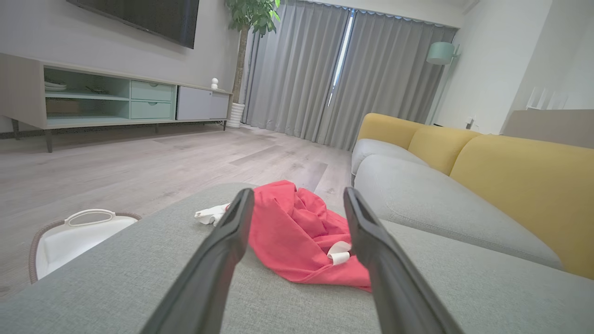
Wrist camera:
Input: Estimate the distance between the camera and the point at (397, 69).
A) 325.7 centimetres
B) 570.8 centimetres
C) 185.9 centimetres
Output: A
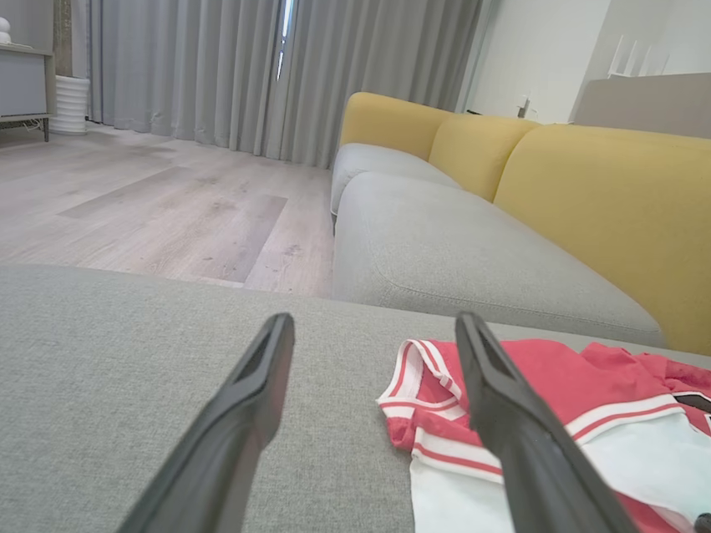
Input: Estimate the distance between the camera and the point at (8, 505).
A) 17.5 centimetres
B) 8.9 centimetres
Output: A
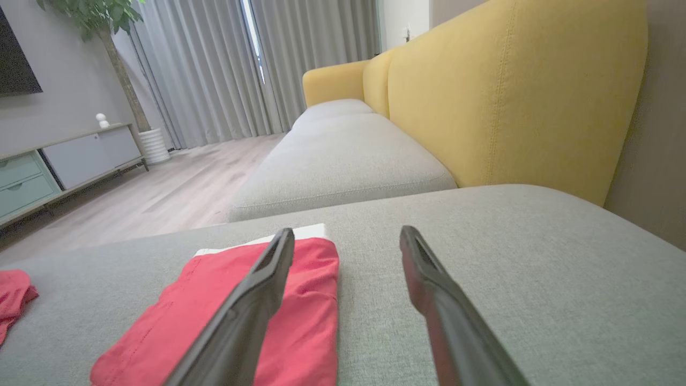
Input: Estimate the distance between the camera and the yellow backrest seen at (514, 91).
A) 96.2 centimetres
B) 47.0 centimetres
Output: B
